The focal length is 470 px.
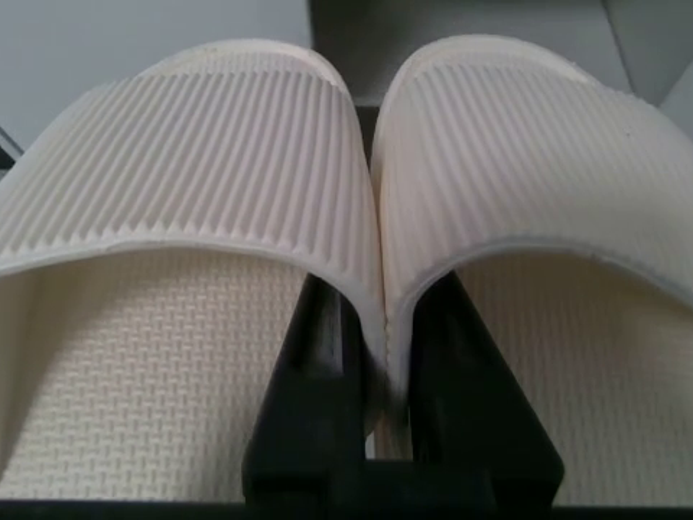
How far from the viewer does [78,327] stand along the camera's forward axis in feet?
0.417

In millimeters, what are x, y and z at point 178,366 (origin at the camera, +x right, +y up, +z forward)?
(-47, -29, 130)

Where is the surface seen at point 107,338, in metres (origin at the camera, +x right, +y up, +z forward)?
(-0.066, -0.022, 0.128)

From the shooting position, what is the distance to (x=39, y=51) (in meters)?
0.300

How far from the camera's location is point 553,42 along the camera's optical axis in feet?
1.469

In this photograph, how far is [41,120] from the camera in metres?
0.351

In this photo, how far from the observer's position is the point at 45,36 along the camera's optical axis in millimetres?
291

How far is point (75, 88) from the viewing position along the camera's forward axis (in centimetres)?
32.6

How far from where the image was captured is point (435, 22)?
465mm

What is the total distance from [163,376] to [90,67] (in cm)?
27.2

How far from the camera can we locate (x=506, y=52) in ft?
0.544

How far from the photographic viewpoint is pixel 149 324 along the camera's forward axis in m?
0.135

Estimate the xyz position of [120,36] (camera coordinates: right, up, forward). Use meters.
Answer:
(-0.141, 0.139, 0.290)
